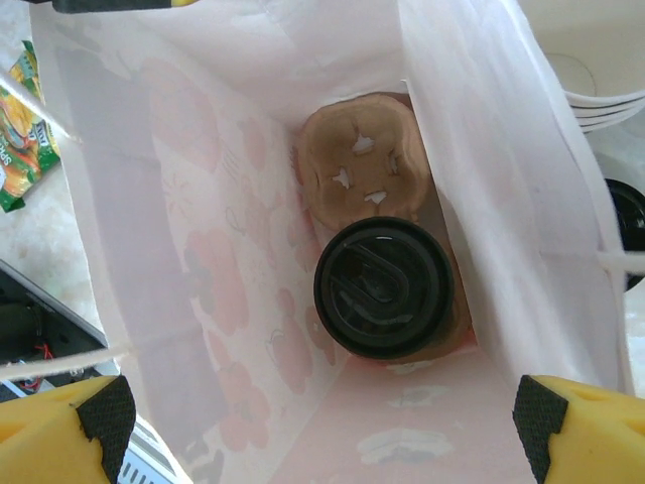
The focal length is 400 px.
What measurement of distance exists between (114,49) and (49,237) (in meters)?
0.396

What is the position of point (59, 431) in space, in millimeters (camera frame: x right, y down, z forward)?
(-47, 33, 70)

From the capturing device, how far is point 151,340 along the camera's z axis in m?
0.140

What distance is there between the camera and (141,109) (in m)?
0.167

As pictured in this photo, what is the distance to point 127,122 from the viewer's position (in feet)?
0.515

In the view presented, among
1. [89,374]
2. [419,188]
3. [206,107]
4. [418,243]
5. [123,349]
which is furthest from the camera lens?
[89,374]

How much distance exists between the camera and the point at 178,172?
18.5 cm

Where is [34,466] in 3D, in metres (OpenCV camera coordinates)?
(-0.047, 0.036, 0.064)

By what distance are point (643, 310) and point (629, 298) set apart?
12 mm

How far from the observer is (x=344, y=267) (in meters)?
0.253

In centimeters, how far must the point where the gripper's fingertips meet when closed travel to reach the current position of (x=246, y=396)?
10.3

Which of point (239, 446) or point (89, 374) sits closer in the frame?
point (239, 446)

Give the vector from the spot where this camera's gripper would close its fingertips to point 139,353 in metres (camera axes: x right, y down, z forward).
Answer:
(-0.062, 0.001, 0.039)

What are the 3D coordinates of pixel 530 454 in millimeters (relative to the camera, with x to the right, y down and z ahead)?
(47, 47, 88)

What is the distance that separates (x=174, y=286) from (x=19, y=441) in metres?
0.101

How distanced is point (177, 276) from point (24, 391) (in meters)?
0.454

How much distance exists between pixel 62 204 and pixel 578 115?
1.663ft

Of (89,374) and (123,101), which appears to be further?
(89,374)

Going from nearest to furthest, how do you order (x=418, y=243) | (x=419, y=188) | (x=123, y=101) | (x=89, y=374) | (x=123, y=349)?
(x=123, y=349) → (x=123, y=101) → (x=418, y=243) → (x=419, y=188) → (x=89, y=374)

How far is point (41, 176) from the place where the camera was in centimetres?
46.0

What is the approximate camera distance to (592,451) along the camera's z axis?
0.224ft

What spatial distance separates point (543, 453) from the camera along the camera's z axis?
83 mm

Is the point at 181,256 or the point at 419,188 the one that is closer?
the point at 181,256

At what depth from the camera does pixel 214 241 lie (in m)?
0.201

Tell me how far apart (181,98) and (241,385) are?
5.56 inches

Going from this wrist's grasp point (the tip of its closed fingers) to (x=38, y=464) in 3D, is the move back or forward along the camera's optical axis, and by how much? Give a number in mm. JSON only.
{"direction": "back", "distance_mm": 28}

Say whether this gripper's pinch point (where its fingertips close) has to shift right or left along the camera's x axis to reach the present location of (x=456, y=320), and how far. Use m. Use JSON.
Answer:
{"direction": "right", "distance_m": 0.088}
